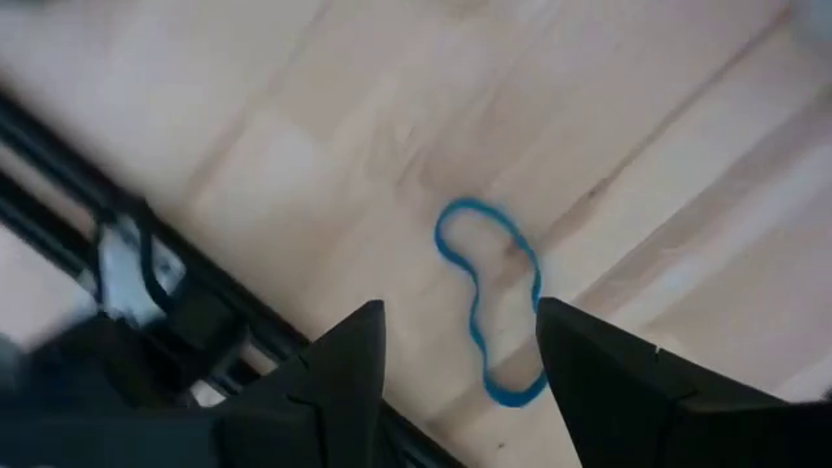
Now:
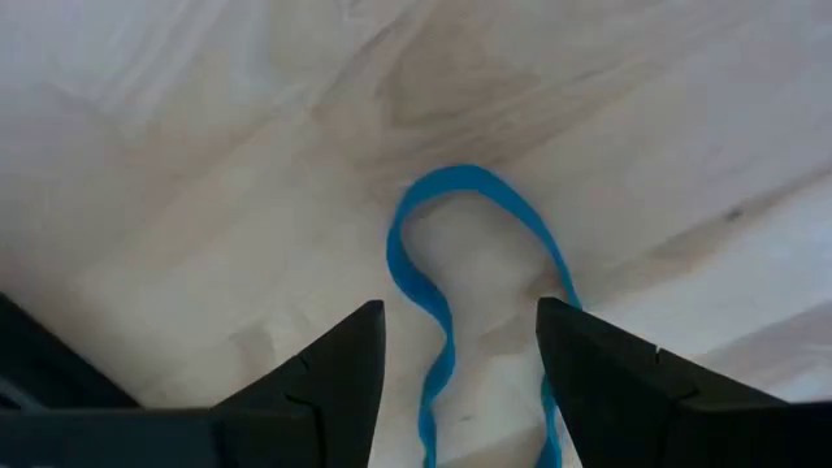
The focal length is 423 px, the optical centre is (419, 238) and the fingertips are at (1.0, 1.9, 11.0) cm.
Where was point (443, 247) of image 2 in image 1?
[462, 236]
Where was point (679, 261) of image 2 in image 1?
[575, 222]
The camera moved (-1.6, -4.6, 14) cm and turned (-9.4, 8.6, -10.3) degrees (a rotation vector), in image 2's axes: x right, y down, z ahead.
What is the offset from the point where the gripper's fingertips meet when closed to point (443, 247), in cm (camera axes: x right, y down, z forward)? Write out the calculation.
Match in image 1: (462, 236)
Lens distortion: small
Without the rotation = (462, 236) rotated by (9.4, -8.6, 10.3) degrees = (405, 168)
Parallax in y = 168 - 247 = -79 px
Pixels from centre = 168 - 238 = -70 px
Depth = (focal length * move down - pixels from centre * move ahead) / parallax = (423 * (-4.6) - (-70) * 14) / (-79) = (-1945.8 - (-980)) / (-79) = -965.8 / (-79) = 12.2 cm
Right of the camera = (x - centre x) * depth / focal length = (443 - 419) * 12.2 / 423 = 0.7 cm
Down from the camera = (y - centre y) * depth / focal length = (247 - 238) * 12.2 / 423 = 0.3 cm
From the fingertips = (right, down, depth) - fingertips = (0.7, 0.3, 12.2) - (1.0, 1.9, 11.0) = (-0.3, -1.6, 1.2) cm
Would the fingertips close on that exact spot? no
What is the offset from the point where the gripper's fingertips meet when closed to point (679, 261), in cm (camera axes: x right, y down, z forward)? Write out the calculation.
Match in image 1: (575, 222)
Lens distortion: small
Without the rotation = (575, 222) rotated by (9.4, -8.6, 10.3) degrees = (515, 176)
Parallax in x = 515 - 679 = -164 px
Pixels from centre = 515 - 419 = 96 px
Depth = (focal length * move right - pixels from centre * move ahead) / parallax = (423 * (-1.6) - 96 * 14) / (-164) = (-676.8 - 1344) / (-164) = -2020.8 / (-164) = 12.3 cm
Right of the camera = (x - centre x) * depth / focal length = (679 - 419) * 12.3 / 423 = 7.6 cm
Down from the camera = (y - centre y) * depth / focal length = (261 - 238) * 12.3 / 423 = 0.7 cm
From the fingertips = (right, down, depth) - fingertips = (7.6, 0.7, 12.3) - (1.0, 1.9, 11.0) = (6.6, -1.2, 1.3) cm
Would the fingertips close on that exact spot? no
